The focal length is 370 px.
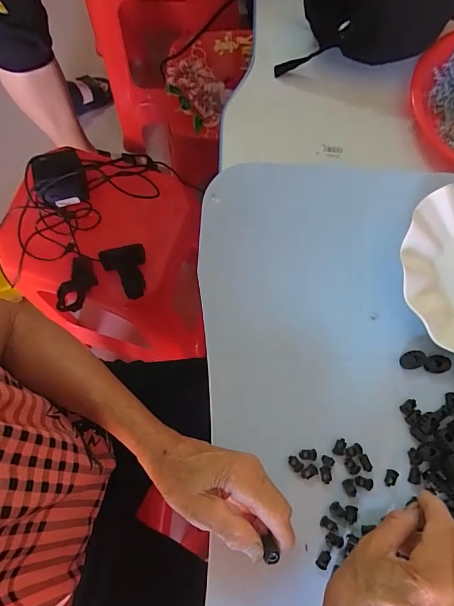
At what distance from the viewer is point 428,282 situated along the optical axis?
34.9cm

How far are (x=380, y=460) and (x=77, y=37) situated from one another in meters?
1.88

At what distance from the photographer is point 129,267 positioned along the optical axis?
2.106 feet

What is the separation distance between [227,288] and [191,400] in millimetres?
207

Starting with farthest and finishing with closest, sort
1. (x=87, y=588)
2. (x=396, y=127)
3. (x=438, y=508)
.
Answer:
1. (x=396, y=127)
2. (x=87, y=588)
3. (x=438, y=508)

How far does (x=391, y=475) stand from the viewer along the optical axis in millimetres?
298

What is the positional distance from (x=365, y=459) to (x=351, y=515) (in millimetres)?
52

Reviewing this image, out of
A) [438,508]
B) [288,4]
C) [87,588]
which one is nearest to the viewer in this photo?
[438,508]

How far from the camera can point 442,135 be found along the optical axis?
48.8 centimetres

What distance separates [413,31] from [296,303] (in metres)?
0.40

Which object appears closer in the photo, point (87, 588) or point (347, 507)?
point (347, 507)

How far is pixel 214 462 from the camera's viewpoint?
0.26m

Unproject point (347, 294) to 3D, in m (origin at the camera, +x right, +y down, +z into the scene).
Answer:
(0.119, 0.001, 0.356)

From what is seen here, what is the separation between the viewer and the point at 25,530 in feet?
0.89

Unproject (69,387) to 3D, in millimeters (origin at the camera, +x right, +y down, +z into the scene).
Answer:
(-145, 87, 335)

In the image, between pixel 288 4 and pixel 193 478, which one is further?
pixel 288 4

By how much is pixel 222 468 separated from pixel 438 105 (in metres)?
0.52

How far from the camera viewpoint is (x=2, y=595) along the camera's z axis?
0.833 feet

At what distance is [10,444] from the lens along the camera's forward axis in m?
0.26

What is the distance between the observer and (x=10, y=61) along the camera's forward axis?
898 millimetres

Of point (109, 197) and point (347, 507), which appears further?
point (109, 197)

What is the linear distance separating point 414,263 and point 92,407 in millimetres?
330

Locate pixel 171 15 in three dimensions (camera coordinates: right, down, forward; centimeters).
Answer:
(-17.2, -89.4, 141.1)
